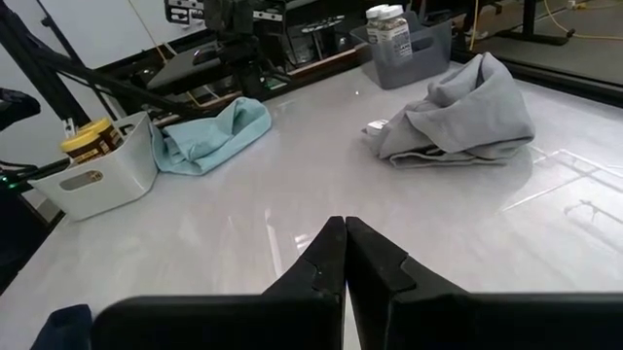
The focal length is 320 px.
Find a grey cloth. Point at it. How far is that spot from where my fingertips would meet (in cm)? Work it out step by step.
Where the fingertips would meet: pixel (347, 229), depth ≈ 10.9 cm
Grey cloth: pixel (463, 127), depth ≈ 28.8 cm
Forward = object depth − fingertip depth = 28.8 − 10.9 = 17.9 cm
Right of the fingertips ≈ 12.4 cm
Down from the fingertips ≈ -6.3 cm
Distance = √(forward² + right² + down²) = √(17.9² + 12.4² + (-6.3)²) = 22.7 cm
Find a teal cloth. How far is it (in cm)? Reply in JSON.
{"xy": [198, 141], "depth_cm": 51.4}
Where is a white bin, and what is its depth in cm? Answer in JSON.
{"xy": [98, 185], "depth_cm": 45.4}
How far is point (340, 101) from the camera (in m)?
0.580
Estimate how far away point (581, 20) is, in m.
2.917
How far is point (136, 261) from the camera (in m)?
0.354
